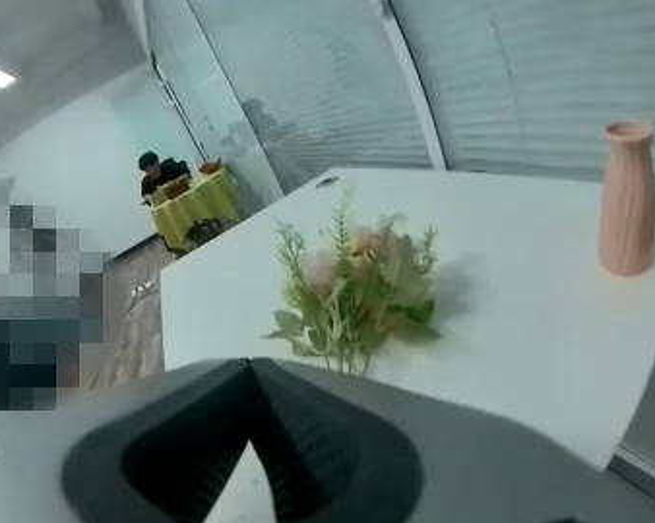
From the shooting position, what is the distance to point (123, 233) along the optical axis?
336.3cm

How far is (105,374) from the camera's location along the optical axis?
1.575 metres

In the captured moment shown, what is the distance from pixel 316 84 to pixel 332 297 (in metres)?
0.723

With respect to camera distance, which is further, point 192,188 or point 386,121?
point 192,188

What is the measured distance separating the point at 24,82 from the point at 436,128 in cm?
465.3

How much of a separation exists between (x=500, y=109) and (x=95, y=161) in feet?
13.756

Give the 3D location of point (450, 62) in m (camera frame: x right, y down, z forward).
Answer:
(0.230, -0.323, 0.437)

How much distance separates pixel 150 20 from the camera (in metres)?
1.719

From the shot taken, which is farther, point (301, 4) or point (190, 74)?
point (190, 74)

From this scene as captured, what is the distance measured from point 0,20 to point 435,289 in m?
3.939

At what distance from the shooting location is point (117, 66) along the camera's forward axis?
8.466 feet

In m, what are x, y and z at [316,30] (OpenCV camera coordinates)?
(0.006, -0.563, 0.595)

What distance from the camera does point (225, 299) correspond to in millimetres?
499

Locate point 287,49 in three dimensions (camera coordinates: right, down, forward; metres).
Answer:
(-0.087, -0.628, 0.732)

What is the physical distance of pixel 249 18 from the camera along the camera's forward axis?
75.3cm

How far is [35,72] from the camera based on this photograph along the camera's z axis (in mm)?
1995

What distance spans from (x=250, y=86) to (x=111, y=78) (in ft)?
10.619

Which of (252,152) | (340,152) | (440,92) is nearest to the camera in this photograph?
(440,92)

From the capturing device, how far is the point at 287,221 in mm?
691

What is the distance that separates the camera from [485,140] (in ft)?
1.623

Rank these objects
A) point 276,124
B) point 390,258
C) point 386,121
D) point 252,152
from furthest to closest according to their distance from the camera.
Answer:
1. point 252,152
2. point 276,124
3. point 386,121
4. point 390,258

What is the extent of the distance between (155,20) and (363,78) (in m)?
2.249
